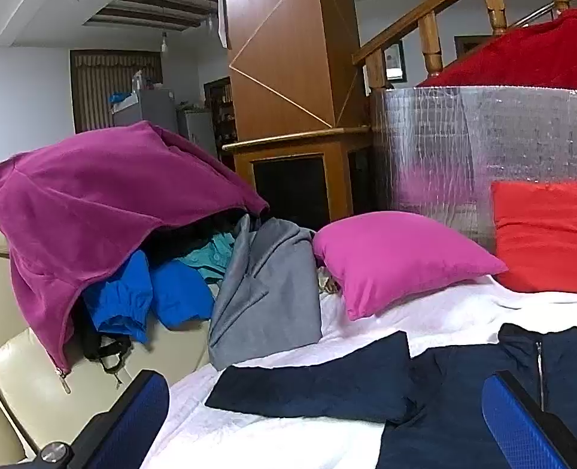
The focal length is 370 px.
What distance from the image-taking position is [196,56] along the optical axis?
207.04 inches

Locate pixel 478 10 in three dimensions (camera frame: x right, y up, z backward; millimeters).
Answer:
(2154, 2746, -3343)

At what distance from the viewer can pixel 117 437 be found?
0.246 ft

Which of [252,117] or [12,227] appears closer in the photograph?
[12,227]

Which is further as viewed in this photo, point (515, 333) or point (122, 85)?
point (122, 85)

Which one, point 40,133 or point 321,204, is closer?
point 321,204

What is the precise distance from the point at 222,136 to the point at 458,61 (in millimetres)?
4703

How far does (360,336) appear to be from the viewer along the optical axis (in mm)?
808

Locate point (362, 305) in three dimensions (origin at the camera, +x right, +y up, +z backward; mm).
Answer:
(151, -145, -730)

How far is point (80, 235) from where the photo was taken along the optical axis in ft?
1.936

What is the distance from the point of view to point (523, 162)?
3.296 feet

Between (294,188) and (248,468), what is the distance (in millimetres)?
915

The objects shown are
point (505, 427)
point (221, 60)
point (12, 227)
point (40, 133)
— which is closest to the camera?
point (505, 427)

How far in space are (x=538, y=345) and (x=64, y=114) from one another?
15.927ft

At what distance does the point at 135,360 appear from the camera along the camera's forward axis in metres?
0.641

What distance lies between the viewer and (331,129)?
1089 mm

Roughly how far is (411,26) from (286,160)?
2.213 feet

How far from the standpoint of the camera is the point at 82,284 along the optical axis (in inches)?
20.17

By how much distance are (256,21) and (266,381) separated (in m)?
1.116

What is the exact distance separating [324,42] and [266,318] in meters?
0.830

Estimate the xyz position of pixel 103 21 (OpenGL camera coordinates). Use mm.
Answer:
(-2320, 2637, -3540)

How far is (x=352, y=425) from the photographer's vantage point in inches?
20.43

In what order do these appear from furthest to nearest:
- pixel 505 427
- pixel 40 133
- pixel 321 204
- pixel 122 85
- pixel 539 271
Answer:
pixel 122 85, pixel 40 133, pixel 321 204, pixel 539 271, pixel 505 427
